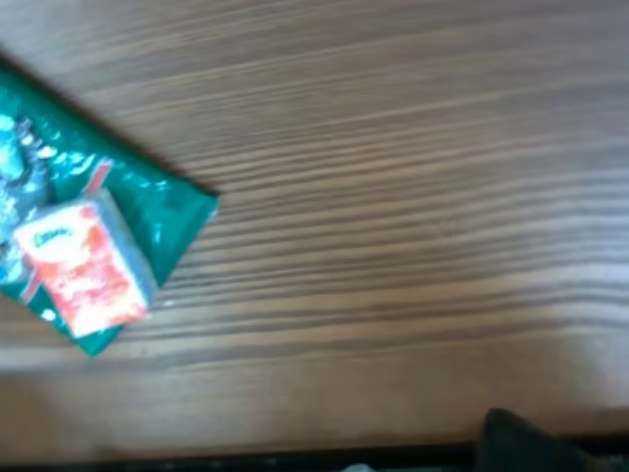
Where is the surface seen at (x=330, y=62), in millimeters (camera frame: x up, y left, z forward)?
(87, -7, 284)

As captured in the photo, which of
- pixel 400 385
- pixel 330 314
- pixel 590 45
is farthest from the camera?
pixel 400 385

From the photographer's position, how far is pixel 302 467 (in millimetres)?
396

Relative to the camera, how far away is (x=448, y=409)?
0.387m

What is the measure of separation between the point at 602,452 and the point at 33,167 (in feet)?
1.293

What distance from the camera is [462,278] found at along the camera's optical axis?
34.1cm

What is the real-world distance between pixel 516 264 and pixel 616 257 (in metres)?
0.051

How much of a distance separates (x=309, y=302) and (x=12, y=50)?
0.222 m

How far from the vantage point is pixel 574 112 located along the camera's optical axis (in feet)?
0.981

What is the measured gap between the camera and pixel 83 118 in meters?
0.292

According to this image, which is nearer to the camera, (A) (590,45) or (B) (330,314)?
(A) (590,45)

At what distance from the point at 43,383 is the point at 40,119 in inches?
7.95

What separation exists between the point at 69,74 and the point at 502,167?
9.21 inches

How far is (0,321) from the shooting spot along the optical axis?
1.161 ft

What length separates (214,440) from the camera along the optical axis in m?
0.402

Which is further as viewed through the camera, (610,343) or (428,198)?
(610,343)

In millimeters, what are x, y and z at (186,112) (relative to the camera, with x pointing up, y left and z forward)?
(66, 69, 293)

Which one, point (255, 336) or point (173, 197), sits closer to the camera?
point (173, 197)

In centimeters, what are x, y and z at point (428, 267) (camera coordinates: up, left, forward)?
(-1.8, -6.3, 33.8)

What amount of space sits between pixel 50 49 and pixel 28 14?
20mm

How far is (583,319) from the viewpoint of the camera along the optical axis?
0.355m

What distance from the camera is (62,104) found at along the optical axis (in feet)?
0.946

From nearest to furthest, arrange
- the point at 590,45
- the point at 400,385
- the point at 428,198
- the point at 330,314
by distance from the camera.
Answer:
the point at 590,45 → the point at 428,198 → the point at 330,314 → the point at 400,385
